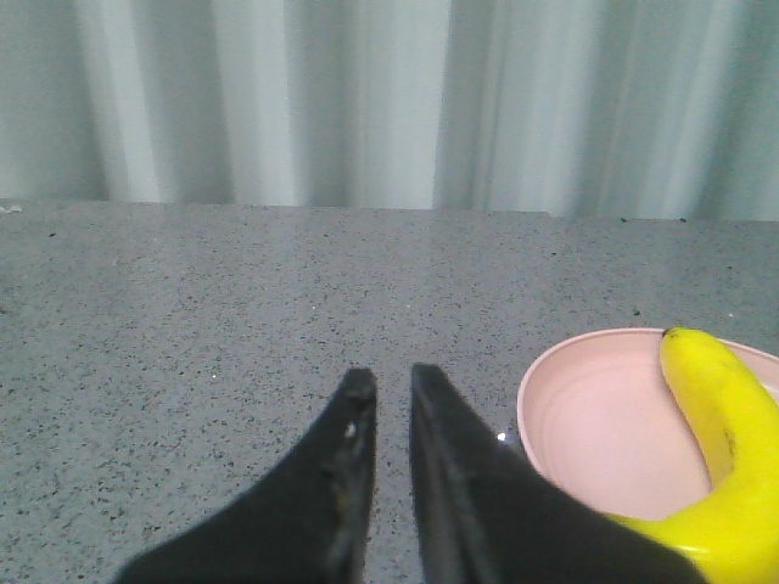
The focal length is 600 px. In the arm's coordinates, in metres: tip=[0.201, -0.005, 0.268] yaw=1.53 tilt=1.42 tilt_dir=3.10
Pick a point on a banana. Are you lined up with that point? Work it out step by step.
Banana: pixel (726, 532)
Going straight down, the gripper lands: below the image
Offset right in the image ≈ 0.142 m
Offset up in the image ≈ 0.071 m
Image right, in the arm's axes = (cos(yaw), sin(yaw)) = (cos(1.53), sin(1.53)) = (0.041, 0.999)
Image up, in the arm's axes = (-sin(yaw), cos(yaw)) = (-0.999, 0.041)
Move = offset right * image right + offset up * image up = 0.142 * (0.041, 0.999) + 0.071 * (-0.999, 0.041) = (-0.065, 0.145) m
Goal = tip + move = (0.201, -0.005) + (-0.065, 0.145) = (0.136, 0.140) m
Length of the move = sqrt((-0.065)^2 + 0.145^2) = 0.159 m
Lined up (within 0.02 m)? 0.159 >= 0.02, so no
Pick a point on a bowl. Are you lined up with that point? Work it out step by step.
Bowl: pixel (604, 431)
Going straight down, the gripper lands: below the image
Offset right in the image ≈ 0.137 m
Offset up in the image ≈ 0.171 m
Image right, in the arm's axes = (cos(yaw), sin(yaw)) = (cos(1.53), sin(1.53)) = (0.041, 0.999)
Image up, in the arm's axes = (-sin(yaw), cos(yaw)) = (-0.999, 0.041)
Move = offset right * image right + offset up * image up = 0.137 * (0.041, 0.999) + 0.171 * (-0.999, 0.041) = (-0.165, 0.144) m
Goal = tip + move = (0.201, -0.005) + (-0.165, 0.144) = (0.036, 0.139) m
Length of the move = sqrt((-0.165)^2 + 0.144^2) = 0.219 m
Lined up (within 0.02 m)? 0.219 >= 0.02, so no
